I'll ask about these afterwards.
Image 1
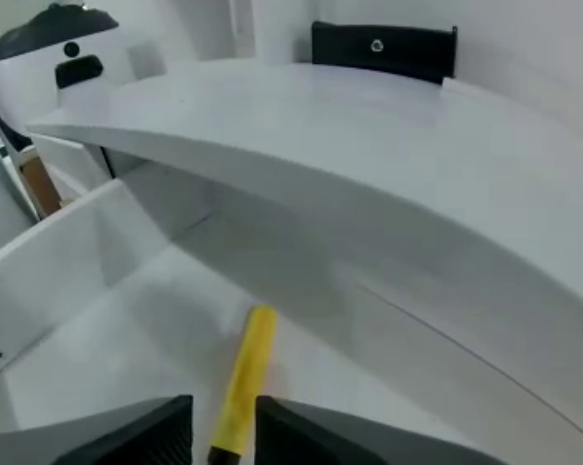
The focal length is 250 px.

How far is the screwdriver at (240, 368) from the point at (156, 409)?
about 71 mm
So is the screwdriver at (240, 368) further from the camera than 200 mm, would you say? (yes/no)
no
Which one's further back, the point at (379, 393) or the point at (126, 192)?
the point at (126, 192)
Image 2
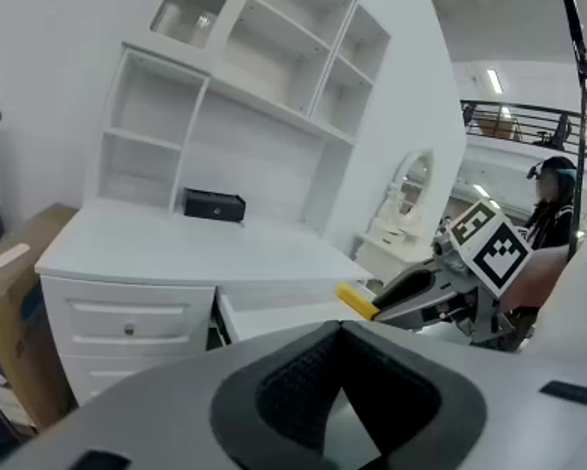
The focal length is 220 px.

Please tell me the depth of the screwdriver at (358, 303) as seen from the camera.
about 249 mm
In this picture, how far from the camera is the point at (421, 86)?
about 1335 mm
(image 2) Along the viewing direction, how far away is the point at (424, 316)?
about 213 mm
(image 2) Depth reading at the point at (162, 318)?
about 500 mm
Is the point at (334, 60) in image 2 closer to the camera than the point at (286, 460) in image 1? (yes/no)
no
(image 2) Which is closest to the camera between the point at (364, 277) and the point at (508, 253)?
the point at (508, 253)
